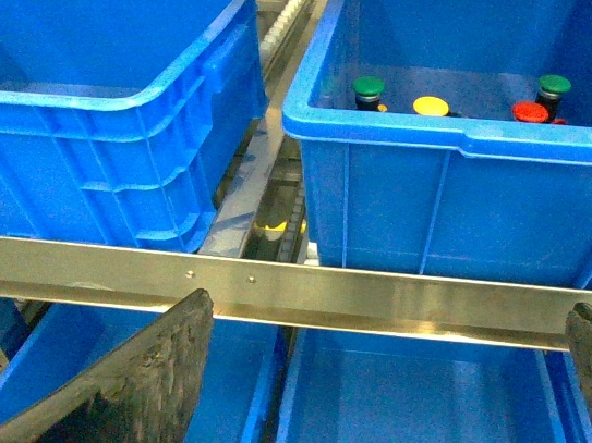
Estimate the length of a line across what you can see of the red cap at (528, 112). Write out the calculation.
Physical span ≈ 4.3 cm
Endpoints: (512, 112), (546, 112)
Apparent span = 546 − 512 = 34 px
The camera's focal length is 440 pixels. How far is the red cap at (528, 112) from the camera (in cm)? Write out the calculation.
Distance from the camera = focal length × physical span ÷ apparent span = 440 × 4.3 ÷ 34 = 55.6 cm
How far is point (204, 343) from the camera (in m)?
0.094
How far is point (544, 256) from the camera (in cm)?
35.4
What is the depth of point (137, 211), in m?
0.370
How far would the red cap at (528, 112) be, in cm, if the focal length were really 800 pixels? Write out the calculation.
Distance from the camera = focal length × physical span ÷ apparent span = 800 × 4.3 ÷ 34 = 101.2 cm
